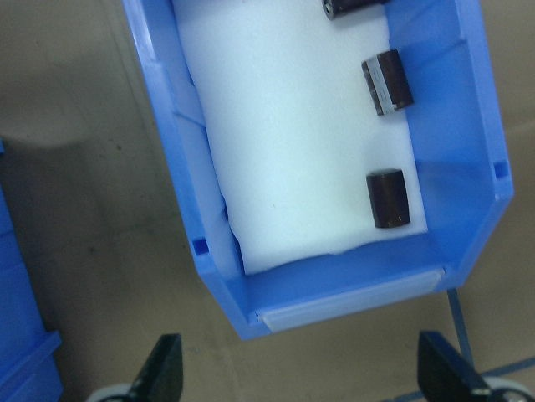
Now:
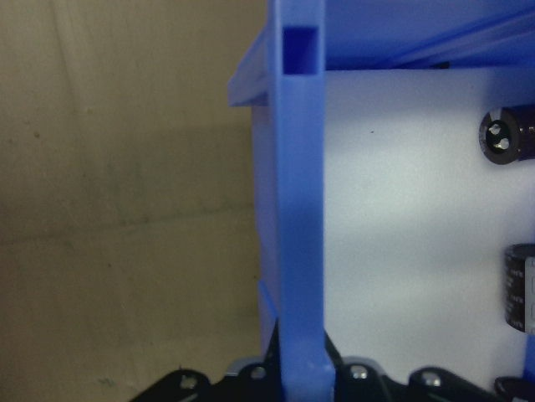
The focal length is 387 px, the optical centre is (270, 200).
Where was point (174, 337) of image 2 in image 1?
hidden
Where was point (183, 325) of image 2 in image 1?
hidden
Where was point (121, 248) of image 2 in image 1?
hidden
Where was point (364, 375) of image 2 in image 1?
on the gripper
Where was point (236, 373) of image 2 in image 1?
on the gripper
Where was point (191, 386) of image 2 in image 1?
on the gripper
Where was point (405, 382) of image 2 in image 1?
on the gripper
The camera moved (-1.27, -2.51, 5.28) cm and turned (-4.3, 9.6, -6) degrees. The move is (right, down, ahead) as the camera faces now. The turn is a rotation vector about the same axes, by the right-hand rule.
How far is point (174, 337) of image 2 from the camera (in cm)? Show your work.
Same point in image 1: hidden, so can't triangulate
Depth ~ 32.1 cm
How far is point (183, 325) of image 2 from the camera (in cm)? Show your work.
Same point in image 1: hidden, so can't triangulate
Depth ~ 31.9 cm
